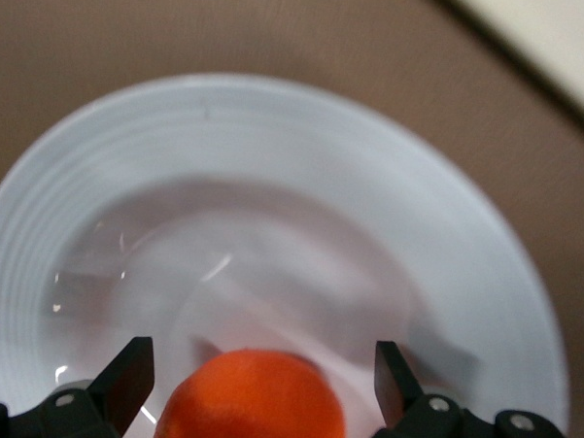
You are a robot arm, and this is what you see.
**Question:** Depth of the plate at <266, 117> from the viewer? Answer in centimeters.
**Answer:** ~11.5 centimeters.

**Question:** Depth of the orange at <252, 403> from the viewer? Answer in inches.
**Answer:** ~4.8 inches.

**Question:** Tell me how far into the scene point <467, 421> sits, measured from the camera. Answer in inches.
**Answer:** ~4.1 inches.

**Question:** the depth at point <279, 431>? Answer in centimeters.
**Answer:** ~11.8 centimeters.

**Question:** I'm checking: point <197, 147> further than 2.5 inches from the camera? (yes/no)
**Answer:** Yes.

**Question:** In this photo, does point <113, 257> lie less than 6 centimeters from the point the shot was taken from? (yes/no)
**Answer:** No.

